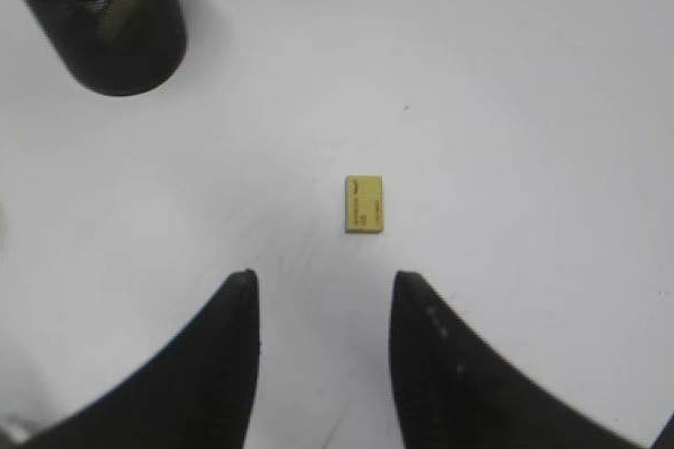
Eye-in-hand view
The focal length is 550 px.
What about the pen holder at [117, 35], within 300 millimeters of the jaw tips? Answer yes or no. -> yes
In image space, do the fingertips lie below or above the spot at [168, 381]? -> above
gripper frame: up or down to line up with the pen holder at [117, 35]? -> up
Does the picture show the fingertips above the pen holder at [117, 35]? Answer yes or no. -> no
